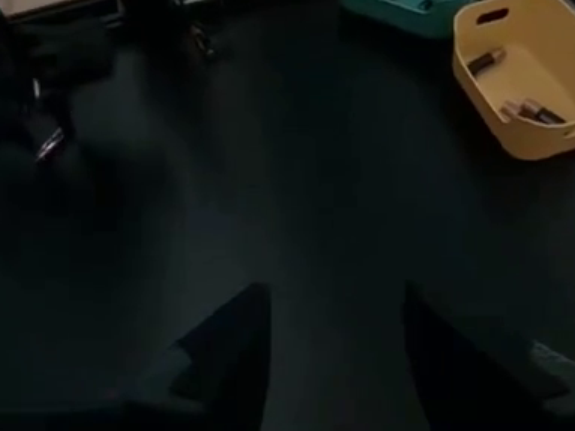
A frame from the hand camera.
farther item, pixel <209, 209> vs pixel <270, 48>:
Pixel <270, 48>
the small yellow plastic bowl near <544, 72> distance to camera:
0.46 meters
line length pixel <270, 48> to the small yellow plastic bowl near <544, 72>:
0.27 meters
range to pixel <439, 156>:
0.44 meters
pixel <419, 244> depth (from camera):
0.39 meters
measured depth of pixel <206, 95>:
0.50 meters
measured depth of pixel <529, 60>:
0.47 meters
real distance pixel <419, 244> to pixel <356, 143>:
0.11 meters
